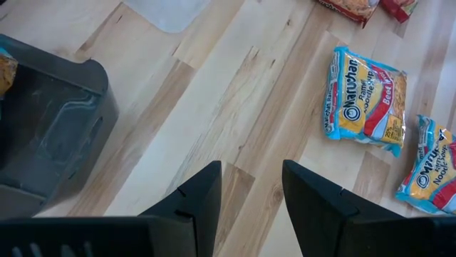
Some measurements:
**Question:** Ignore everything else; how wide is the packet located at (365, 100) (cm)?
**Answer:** 10.4 cm

